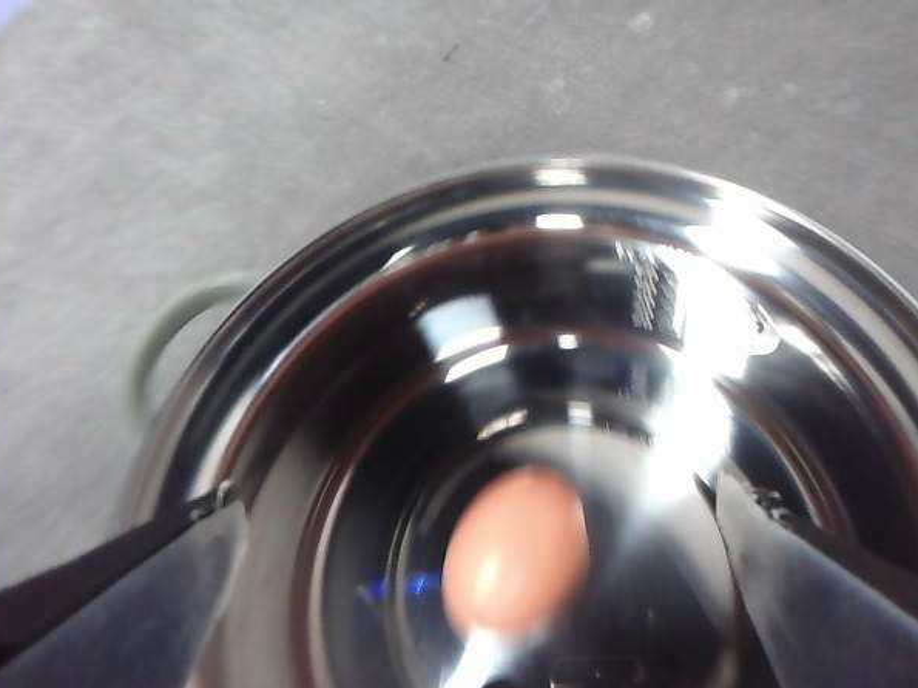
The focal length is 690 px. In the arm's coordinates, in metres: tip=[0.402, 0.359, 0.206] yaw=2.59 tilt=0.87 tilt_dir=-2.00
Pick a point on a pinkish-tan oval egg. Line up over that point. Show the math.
Pinkish-tan oval egg: pixel (516, 549)
Where the gripper would land: (528, 597)
Offset right in the picture ≈ -0.003 m
Offset up in the picture ≈ 0.013 m
Picture right, in the arm's axes = (cos(yaw), sin(yaw)) = (cos(2.59), sin(2.59)) = (-0.852, 0.524)
Picture up, in the arm's axes = (-sin(yaw), cos(yaw)) = (-0.524, -0.852)
Move = offset right × picture right + offset up × picture up = -0.003 × (-0.852, 0.524) + 0.013 × (-0.524, -0.852) = (-0.004, -0.013) m
Target = tip + move = (0.402, 0.359) + (-0.004, -0.013) = (0.398, 0.346) m
Distance to move = √((-0.004)² + (-0.013)²) = 0.014 m
Lined up to begin with (within 0.02 m)? 0.014 < 0.02, so yes
